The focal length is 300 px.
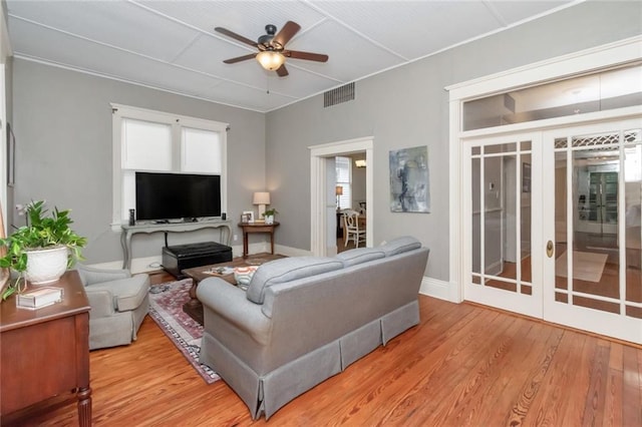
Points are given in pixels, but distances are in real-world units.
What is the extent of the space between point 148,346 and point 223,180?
391cm

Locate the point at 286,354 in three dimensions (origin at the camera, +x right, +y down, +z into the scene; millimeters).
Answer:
(-216, 881, 1899)

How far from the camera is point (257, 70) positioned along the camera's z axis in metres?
4.50

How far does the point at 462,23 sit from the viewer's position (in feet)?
10.5

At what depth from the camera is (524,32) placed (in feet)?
10.3

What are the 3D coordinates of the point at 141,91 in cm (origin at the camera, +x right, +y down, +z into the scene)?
(-301, -205, 511)

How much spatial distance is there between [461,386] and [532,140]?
2.56m

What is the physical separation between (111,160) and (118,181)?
346mm

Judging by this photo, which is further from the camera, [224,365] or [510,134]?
[510,134]

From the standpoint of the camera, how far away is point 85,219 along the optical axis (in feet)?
15.4

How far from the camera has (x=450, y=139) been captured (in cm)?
371

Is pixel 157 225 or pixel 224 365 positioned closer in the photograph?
pixel 224 365

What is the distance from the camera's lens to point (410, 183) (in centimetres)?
414

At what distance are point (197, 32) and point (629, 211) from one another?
15.5 feet

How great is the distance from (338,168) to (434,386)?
825cm

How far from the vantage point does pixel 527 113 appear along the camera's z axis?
3.22 metres

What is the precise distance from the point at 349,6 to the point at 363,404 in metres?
3.41

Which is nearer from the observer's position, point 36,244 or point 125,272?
point 36,244

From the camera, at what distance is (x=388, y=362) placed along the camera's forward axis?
2.43 meters

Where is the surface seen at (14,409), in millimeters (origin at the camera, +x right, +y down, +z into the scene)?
(-1286, 823, 1275)

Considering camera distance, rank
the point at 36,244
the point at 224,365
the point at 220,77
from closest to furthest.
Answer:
the point at 36,244 → the point at 224,365 → the point at 220,77

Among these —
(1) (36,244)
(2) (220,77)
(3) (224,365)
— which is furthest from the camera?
(2) (220,77)

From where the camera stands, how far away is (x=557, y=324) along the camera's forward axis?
3.08 m
